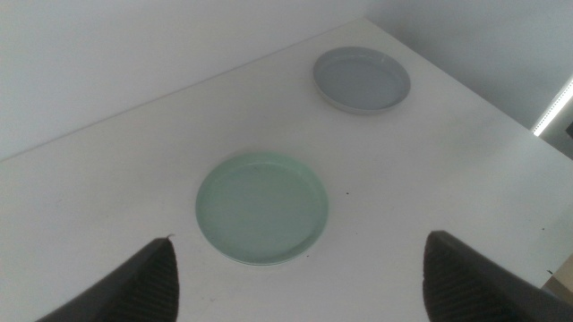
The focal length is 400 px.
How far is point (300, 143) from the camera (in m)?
0.67
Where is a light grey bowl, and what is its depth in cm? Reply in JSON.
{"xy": [361, 77], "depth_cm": 77.2}
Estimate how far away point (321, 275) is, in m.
0.53
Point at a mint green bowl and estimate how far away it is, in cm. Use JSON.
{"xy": [261, 206], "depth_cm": 58.1}
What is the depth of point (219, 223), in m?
0.56
